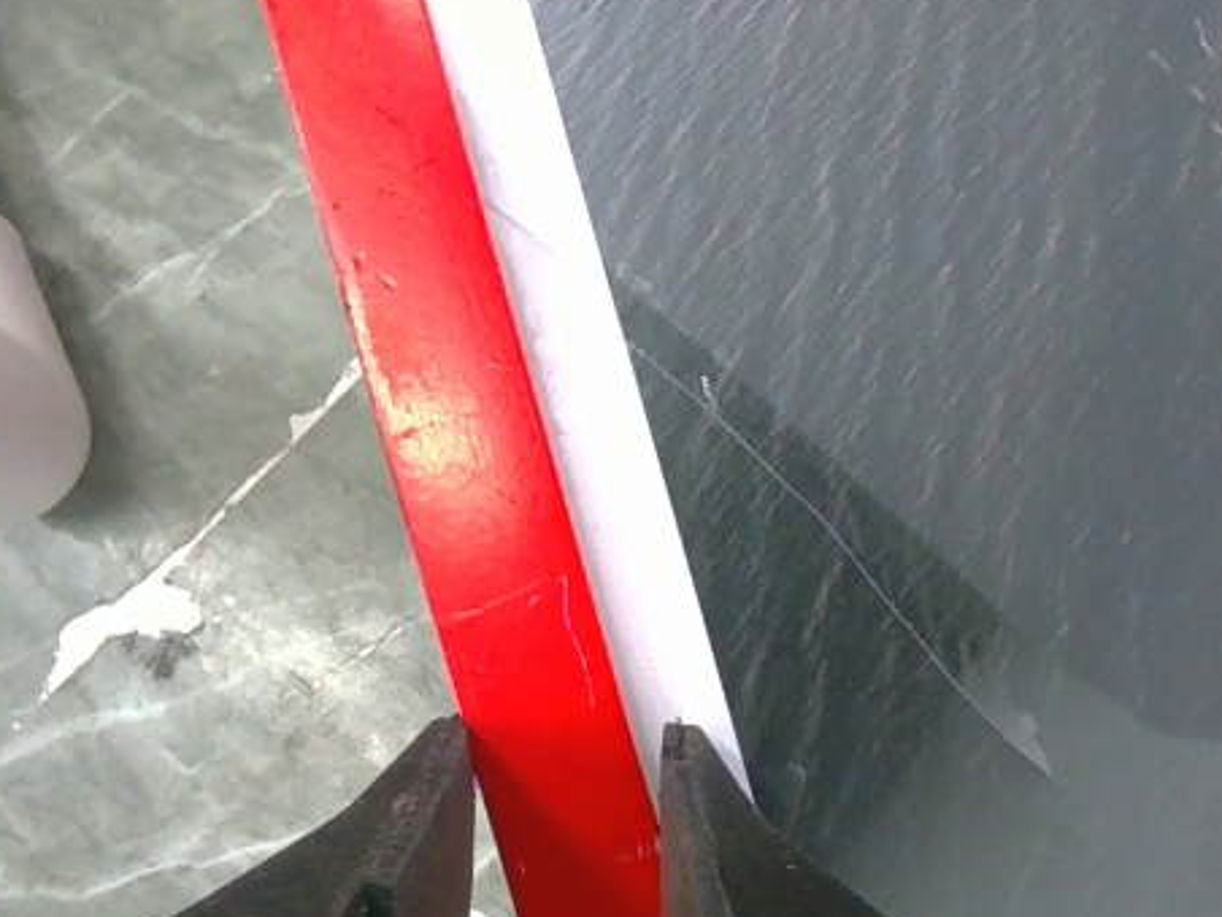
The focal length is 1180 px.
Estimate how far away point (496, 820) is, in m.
0.145
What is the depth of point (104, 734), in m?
0.210
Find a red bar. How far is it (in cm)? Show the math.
Position in the image: (433, 369)
Edge pixels: (433, 617), (584, 574)
Size in the image = √((584 − 433)² + (617 − 574)²) = 157 px
Real size ≈ 1.9 cm
Depth = focal length × real size / size in the image = 1180 × 1.9 / 157 = 14.3 cm
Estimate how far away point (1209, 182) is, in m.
0.182
